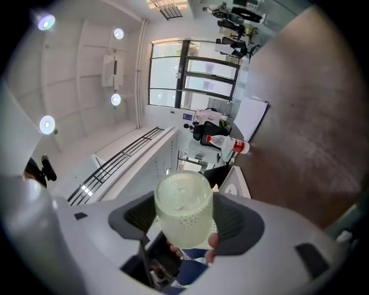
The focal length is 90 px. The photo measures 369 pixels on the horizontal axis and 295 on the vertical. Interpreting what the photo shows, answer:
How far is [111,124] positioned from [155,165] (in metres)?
3.278

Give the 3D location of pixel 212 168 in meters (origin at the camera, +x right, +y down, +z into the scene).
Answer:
(0.173, 0.131, 0.550)

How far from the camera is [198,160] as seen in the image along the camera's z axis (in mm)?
5481

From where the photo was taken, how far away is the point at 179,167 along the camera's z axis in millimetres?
6264

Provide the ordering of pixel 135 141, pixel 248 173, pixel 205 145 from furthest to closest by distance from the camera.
pixel 135 141 → pixel 205 145 → pixel 248 173

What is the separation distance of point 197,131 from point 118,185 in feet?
6.941

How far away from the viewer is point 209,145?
172.0cm

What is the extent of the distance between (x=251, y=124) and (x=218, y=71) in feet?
13.879

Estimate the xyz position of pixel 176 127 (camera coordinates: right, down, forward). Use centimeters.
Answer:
(-46.6, -117.0, 448.7)

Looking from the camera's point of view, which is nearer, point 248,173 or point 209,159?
point 248,173

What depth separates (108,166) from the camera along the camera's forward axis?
223.6cm

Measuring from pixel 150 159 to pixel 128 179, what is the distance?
2.980 ft

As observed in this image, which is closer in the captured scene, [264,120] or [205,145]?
[264,120]

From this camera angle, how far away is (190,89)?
358.1 centimetres

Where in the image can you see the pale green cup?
[182,198]

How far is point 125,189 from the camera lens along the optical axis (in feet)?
5.446

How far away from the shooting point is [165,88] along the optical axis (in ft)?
12.519

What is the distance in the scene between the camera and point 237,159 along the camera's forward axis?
48.1 centimetres
